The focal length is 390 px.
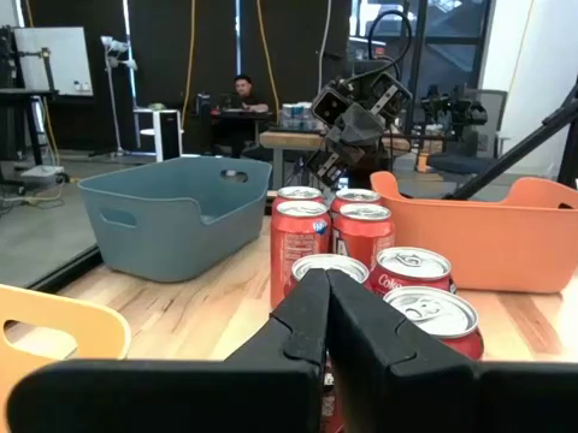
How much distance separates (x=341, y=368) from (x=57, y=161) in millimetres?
4926

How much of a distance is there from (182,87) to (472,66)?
9.556 ft

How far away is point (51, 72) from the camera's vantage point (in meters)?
3.920

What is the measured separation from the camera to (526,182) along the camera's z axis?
0.614 m

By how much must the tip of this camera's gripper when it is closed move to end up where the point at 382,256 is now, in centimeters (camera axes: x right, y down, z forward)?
(6.2, 1.1, 19.4)

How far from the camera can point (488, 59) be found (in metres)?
3.843

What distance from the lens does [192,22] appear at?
11.966 feet

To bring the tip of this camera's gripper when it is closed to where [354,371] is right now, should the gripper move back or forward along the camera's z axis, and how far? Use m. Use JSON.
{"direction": "back", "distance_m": 0.035}

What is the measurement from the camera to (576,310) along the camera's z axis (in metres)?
0.455

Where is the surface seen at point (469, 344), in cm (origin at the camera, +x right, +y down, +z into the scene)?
(10.0, 7.1, 21.5)

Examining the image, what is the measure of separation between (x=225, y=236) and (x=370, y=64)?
33.5 cm

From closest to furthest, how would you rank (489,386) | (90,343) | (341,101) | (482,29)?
(489,386) → (90,343) → (341,101) → (482,29)

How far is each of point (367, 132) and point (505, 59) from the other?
4111 mm

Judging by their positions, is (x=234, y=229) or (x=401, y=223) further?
(x=234, y=229)

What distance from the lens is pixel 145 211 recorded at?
0.477m

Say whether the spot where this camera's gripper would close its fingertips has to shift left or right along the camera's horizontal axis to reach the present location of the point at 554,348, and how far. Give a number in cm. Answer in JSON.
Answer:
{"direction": "right", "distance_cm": 25.5}

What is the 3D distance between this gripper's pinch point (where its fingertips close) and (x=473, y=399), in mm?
73

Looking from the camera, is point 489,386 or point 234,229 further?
point 234,229

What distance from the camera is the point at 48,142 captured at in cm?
418.9

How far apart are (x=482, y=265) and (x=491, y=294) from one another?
39mm

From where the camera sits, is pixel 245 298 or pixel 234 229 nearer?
pixel 245 298

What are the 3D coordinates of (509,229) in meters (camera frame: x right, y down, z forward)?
(0.271, 0.016, 0.476)

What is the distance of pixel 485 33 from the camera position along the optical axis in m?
3.821

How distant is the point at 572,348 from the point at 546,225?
0.489 feet

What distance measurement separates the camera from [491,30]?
148.66 inches

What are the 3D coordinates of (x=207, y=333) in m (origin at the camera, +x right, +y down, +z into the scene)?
(-0.085, 0.123, 0.405)

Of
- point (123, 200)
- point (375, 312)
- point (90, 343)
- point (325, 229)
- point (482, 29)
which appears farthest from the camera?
point (482, 29)
